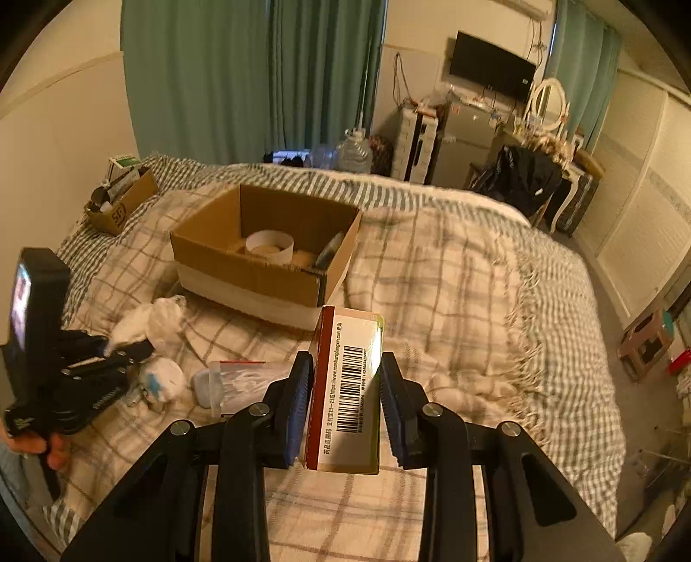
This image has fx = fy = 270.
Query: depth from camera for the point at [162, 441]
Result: 5.3 cm
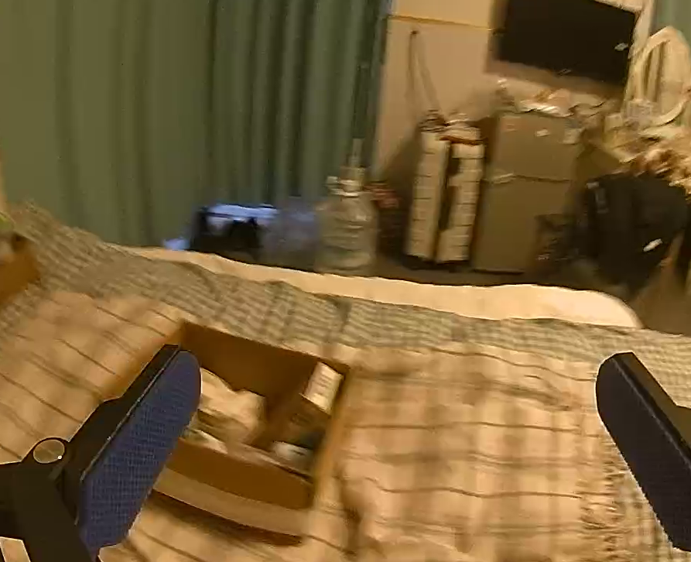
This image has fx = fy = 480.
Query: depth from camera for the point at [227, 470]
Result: 38.0 cm
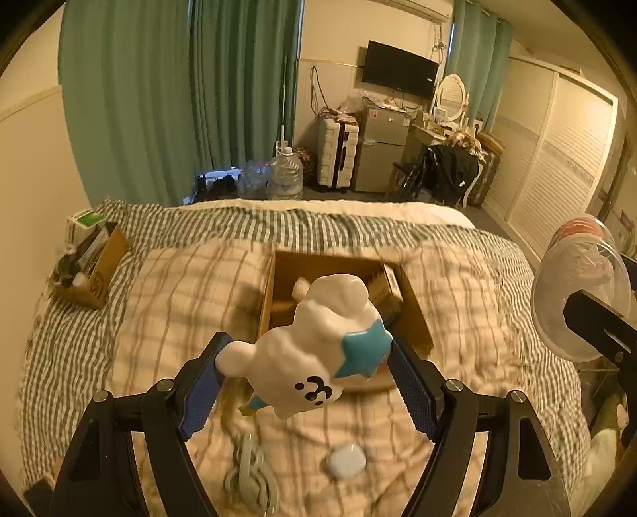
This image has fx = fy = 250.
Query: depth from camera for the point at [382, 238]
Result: 56.4 cm
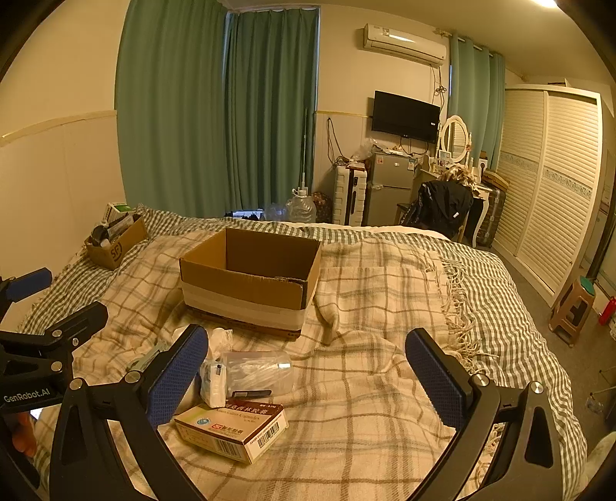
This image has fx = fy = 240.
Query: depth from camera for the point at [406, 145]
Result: 213.0 cm
